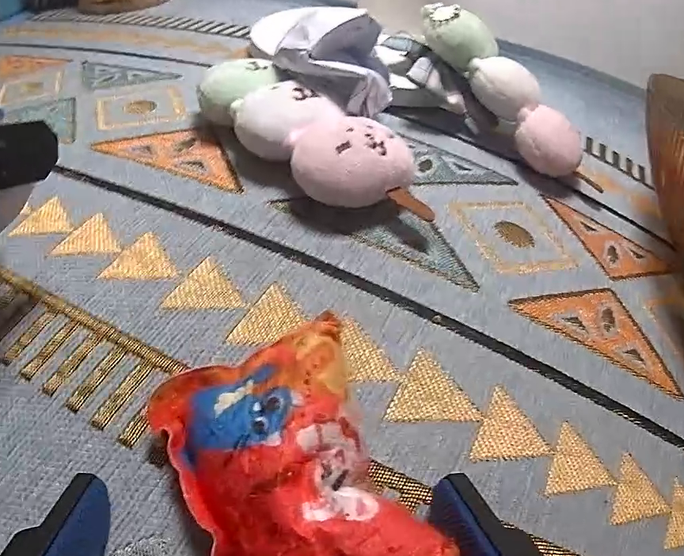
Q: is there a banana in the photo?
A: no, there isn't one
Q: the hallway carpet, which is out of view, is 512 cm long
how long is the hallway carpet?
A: 512 cm
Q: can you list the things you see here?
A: a shiny red packet, two plush toys shaped like balls on a stick, some crumpled white and plaid cloth, and a patterned fabric underneath.
Q: Does the red snack packet seen at [301, 502] sit beyond the 20 cm mark from the camera?
A: No
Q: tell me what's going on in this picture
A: a gripper is over a patterned cloth with a bright red packet close to it and two pastel plush toys further back next to some crumpled fabric.
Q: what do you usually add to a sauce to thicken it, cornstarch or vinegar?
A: cornstarch
Q: Give the depth of the plush toys seen at [309, 130] relative to the camera. I need it in centimeters.
A: About 18.2 cm
Q: What distance is the surface at [667, 467] from the camera at? I need it in centimeters.
A: About 13.6 cm
